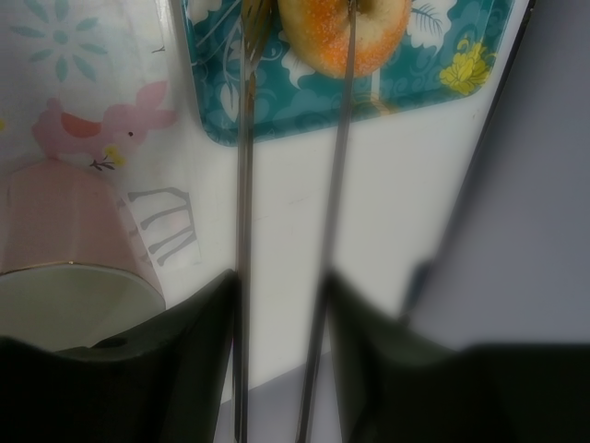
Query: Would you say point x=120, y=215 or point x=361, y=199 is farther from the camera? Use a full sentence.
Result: Ranking point x=120, y=215 and point x=361, y=199 by depth, the farther comes out as point x=361, y=199.
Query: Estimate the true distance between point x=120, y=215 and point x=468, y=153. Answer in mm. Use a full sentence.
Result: The distance separating point x=120, y=215 and point x=468, y=153 is roughly 366mm.
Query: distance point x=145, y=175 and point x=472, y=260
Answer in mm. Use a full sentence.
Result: Taking depth into account, point x=145, y=175 and point x=472, y=260 are 412mm apart.
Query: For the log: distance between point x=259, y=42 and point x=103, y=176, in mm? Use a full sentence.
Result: Point x=103, y=176 lies at a distance from point x=259, y=42 of about 128mm.
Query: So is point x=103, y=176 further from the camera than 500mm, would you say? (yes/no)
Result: No
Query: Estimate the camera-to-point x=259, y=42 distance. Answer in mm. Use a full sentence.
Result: Point x=259, y=42 has a depth from the camera of 221mm.
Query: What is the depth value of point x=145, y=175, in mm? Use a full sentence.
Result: From the lens, point x=145, y=175 is about 237mm away.
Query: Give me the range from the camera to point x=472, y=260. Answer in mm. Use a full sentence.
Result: Measured from the camera, point x=472, y=260 is 470mm away.
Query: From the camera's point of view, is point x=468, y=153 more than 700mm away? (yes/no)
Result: No
